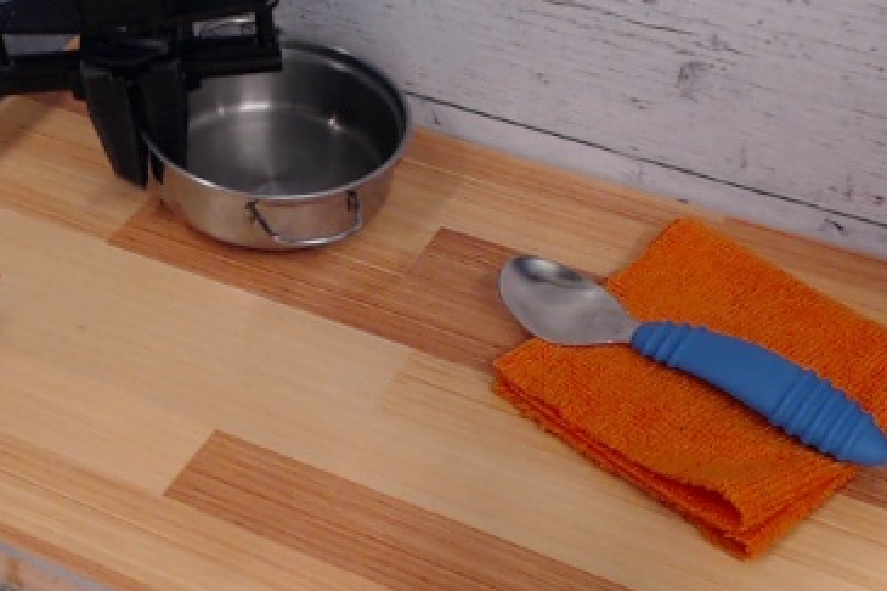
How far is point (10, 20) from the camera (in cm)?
49.2
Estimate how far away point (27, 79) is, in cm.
50.9
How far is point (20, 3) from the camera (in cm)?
49.9
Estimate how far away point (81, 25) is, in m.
0.489
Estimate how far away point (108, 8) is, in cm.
48.6
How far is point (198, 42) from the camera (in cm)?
51.4
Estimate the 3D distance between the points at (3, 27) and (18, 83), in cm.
2.4
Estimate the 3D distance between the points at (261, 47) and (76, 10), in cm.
6.4
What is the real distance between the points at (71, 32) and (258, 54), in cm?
6.4
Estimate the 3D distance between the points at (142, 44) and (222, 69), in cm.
2.9
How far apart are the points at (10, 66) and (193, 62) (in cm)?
6.2
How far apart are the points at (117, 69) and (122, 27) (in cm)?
2.4
